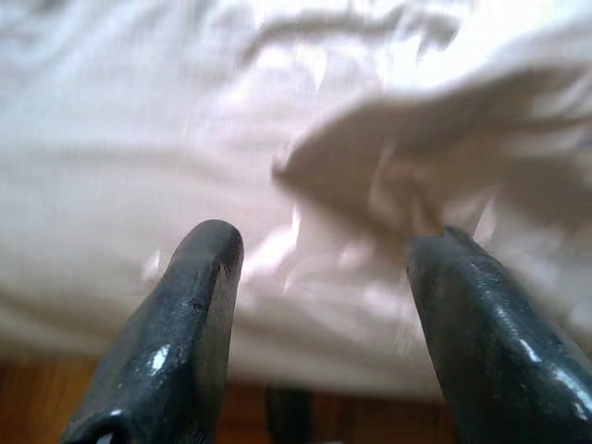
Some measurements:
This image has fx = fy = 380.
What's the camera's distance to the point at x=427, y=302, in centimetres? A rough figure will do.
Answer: 9 centimetres
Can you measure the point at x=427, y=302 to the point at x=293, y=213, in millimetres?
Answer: 178 millimetres
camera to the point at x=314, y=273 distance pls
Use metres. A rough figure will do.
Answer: 0.25 metres
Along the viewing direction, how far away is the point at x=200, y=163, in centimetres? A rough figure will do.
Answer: 27 centimetres
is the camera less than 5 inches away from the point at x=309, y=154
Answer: no
